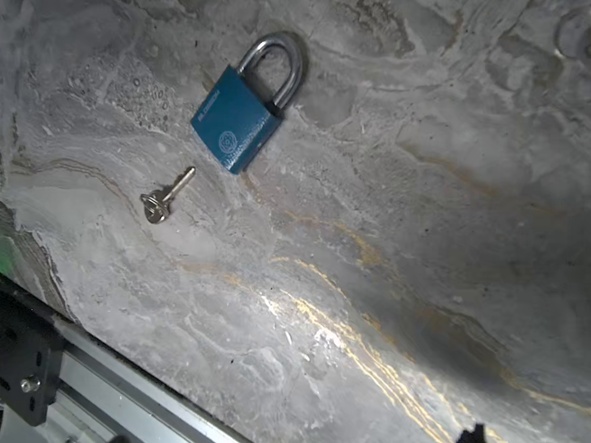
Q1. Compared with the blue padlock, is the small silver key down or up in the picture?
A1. down

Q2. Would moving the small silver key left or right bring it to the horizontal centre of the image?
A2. right

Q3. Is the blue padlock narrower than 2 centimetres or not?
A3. no

